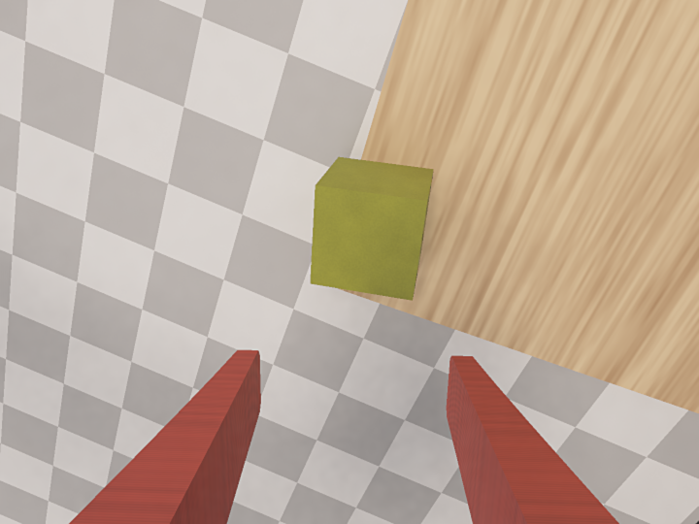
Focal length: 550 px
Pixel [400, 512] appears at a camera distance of thirty-six centimetres.
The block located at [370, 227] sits twenty-three centimetres from the camera.
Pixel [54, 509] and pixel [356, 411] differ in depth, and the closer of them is pixel [356, 411].
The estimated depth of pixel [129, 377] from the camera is thirty-six centimetres.
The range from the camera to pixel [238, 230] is twenty-nine centimetres.
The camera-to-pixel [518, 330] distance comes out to twenty-nine centimetres.
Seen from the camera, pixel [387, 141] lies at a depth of twenty-six centimetres.
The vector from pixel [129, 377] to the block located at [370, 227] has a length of twenty-two centimetres.
